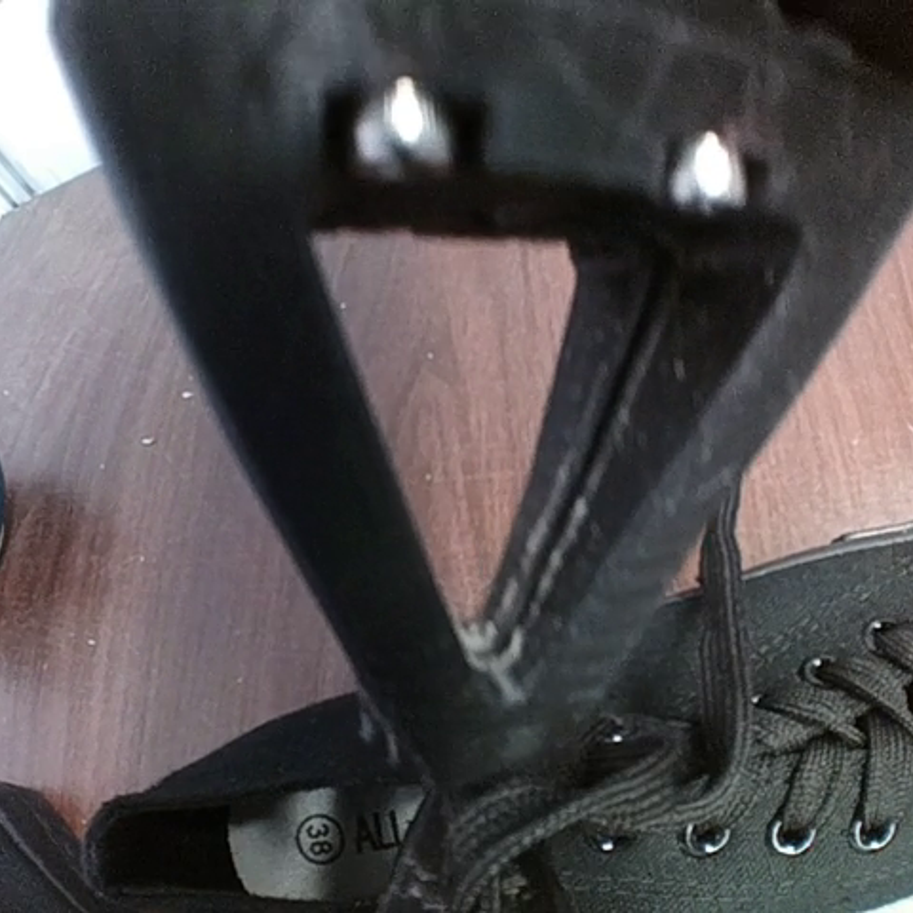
If the camera were rotated 180 degrees about its viewing axis, would the shoe at pixel (830, 731) appear to the left of the gripper?
(1) yes
(2) no
Answer: 1
For someone facing the lens head-on, which arm, right or left, would have to reach across their body to touch the shoe at pixel (830, 731)?
(1) left
(2) right
Answer: 2
